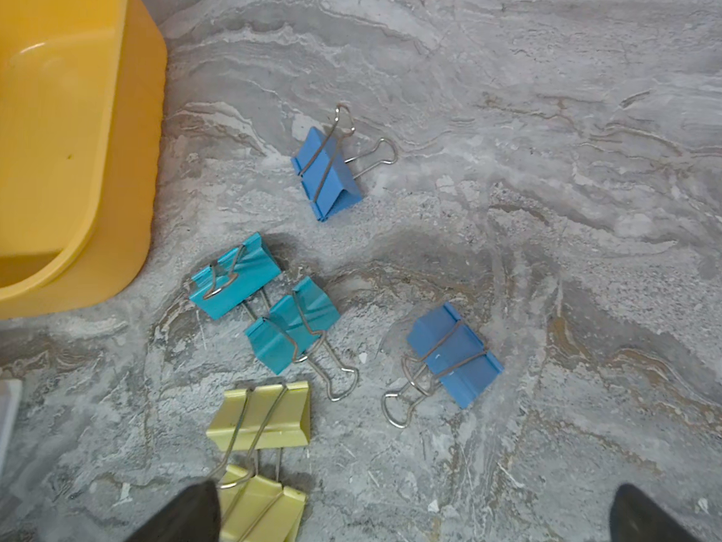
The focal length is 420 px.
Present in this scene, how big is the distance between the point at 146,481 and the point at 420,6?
36.9 cm

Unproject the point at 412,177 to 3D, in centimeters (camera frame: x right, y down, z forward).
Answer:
(3.8, -6.2, 29.3)

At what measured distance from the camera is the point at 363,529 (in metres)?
0.233

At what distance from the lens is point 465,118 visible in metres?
0.299

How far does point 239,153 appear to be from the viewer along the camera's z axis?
12.82 inches

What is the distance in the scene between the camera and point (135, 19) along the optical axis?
1.019 ft

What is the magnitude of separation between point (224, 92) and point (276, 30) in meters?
0.067

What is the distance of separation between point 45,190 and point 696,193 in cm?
46.3

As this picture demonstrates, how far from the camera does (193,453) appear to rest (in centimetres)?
26.3

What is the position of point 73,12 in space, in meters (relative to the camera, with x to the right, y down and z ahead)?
(-0.225, -0.193, 0.364)

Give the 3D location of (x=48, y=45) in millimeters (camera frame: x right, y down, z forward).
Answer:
(-257, -176, 384)

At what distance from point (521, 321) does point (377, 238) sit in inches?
4.21

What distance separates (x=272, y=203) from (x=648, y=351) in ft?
0.854

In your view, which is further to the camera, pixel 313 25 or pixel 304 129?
pixel 313 25

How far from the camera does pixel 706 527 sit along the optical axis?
7.81 inches

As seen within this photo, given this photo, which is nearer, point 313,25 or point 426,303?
point 426,303

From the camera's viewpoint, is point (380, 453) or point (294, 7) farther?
point (294, 7)

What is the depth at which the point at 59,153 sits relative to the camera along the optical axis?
0.354m

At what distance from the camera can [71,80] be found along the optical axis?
0.376 metres

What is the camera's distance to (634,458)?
215mm

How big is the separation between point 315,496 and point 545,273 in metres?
0.185

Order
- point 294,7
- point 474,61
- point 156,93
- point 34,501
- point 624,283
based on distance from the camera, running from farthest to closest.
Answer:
1. point 294,7
2. point 156,93
3. point 474,61
4. point 34,501
5. point 624,283

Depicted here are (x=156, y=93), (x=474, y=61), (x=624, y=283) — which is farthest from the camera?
(x=156, y=93)
